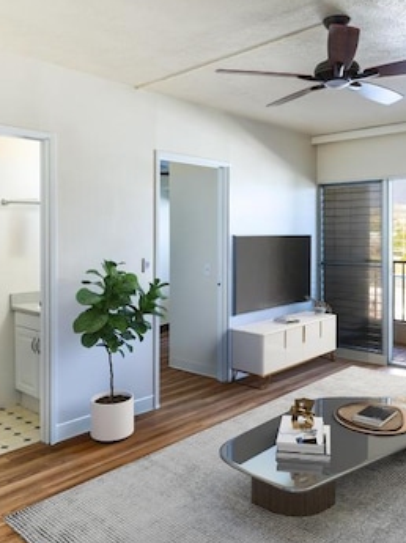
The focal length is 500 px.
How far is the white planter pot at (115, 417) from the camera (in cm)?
346.1
